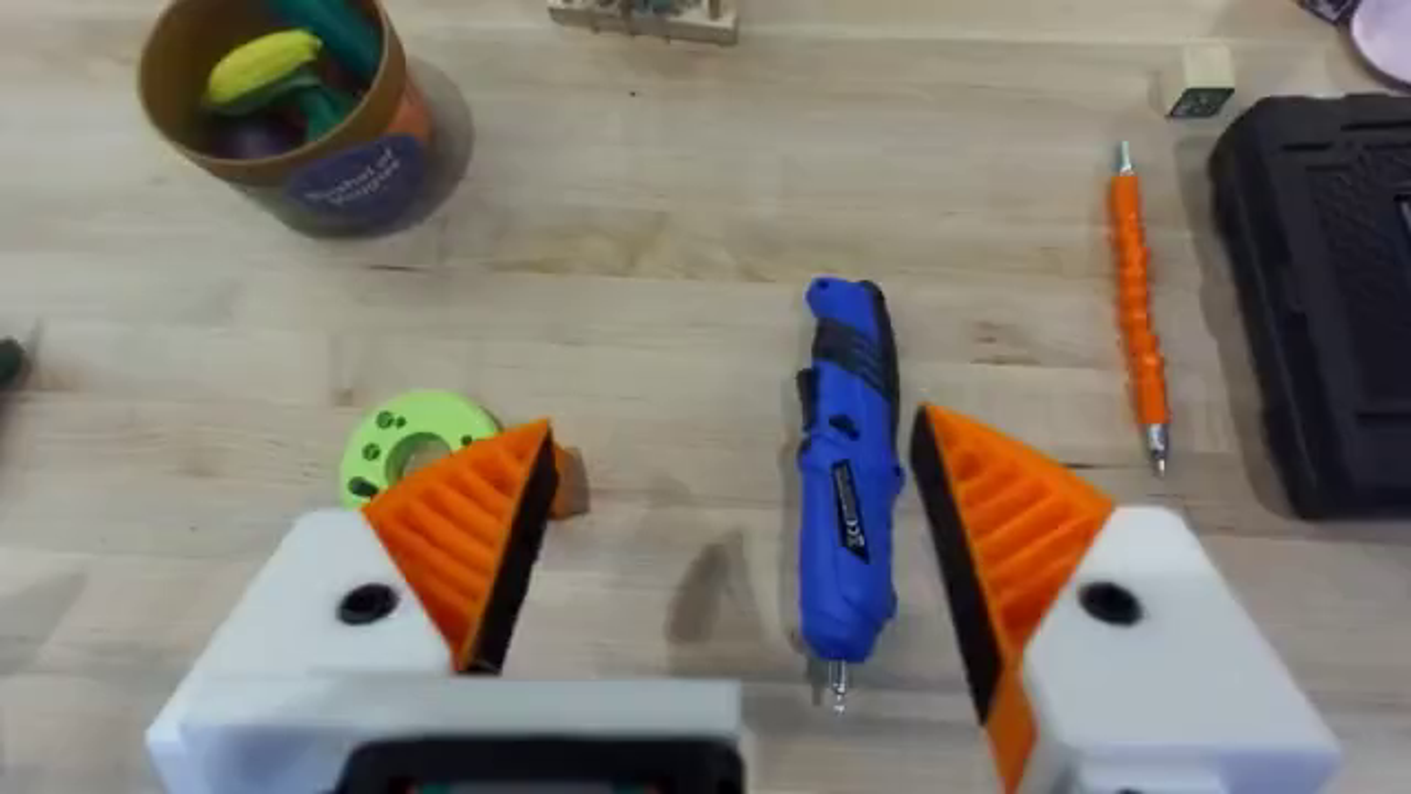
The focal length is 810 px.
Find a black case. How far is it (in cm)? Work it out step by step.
Location: (1323, 301)
Edge pixels: (1309, 98), (1309, 517)
Size in pixels = 517 - 98 = 419 px
True size ≈ 23.0 cm
Depth = focal length * true size / size in pixels = 810 * 23.0 / 419 = 44.5 cm
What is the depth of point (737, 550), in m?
0.439
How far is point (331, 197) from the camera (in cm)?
45.4
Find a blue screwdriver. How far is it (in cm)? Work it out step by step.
Location: (849, 453)
Edge pixels: (848, 280), (852, 662)
Size in pixels = sqrt((852 - 848)^2 + (662 - 280)^2) = 382 px
True size ≈ 20.0 cm
Depth = focal length * true size / size in pixels = 810 * 20.0 / 382 = 42.4 cm
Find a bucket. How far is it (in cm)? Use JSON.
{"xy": [298, 111], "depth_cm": 46.1}
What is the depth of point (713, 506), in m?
0.447
